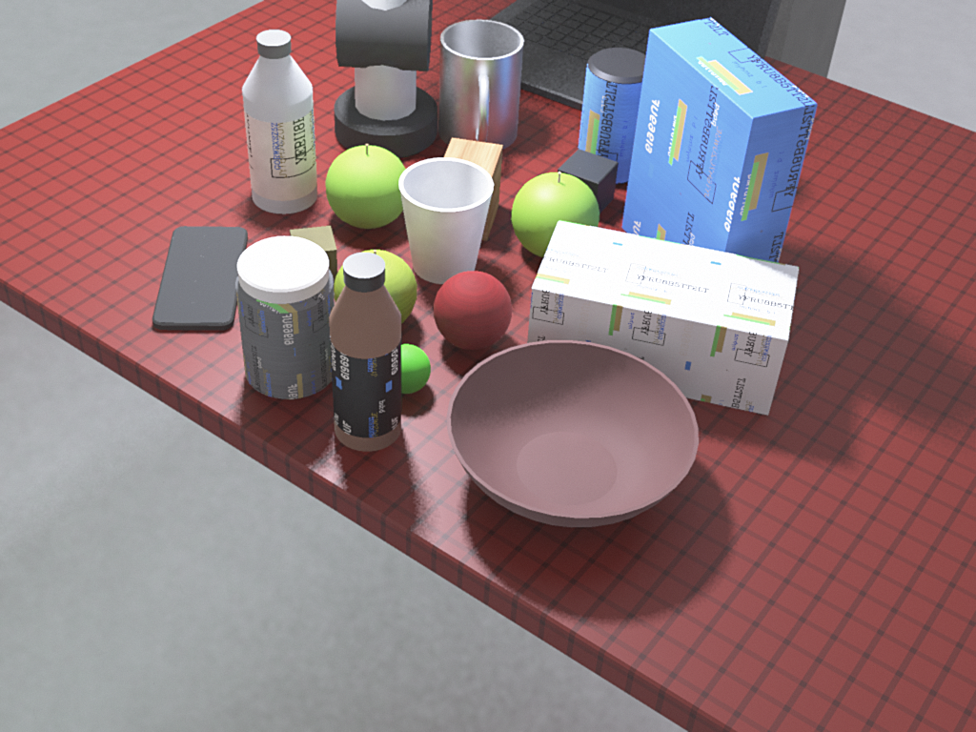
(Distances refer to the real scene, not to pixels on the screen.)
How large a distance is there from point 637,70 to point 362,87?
0.275 meters

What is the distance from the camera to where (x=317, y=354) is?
1.015 m

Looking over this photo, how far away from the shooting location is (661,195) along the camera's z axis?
1154mm

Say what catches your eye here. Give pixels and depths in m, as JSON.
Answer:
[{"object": "box", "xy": [670, 310], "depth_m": 1.018}, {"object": "bowl", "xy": [572, 432], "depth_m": 1.022}]

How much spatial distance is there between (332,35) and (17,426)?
1.101 m

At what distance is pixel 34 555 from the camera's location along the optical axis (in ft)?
6.682

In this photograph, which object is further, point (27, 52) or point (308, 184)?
point (27, 52)

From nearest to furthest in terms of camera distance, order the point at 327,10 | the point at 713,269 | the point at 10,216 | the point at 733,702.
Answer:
the point at 733,702
the point at 713,269
the point at 10,216
the point at 327,10

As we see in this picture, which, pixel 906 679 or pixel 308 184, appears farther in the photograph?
pixel 308 184

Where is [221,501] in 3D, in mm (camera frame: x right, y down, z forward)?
(-445, 227, 2138)

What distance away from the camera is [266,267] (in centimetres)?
98.2

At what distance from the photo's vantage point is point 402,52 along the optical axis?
1.239m

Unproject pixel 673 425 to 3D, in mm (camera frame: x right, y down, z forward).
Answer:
(143, 46, 990)

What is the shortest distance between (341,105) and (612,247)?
38.9cm

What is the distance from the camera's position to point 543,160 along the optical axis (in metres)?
1.322

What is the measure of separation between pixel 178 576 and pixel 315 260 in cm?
116.3

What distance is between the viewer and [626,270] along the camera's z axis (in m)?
1.054

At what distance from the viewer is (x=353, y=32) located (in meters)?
1.228
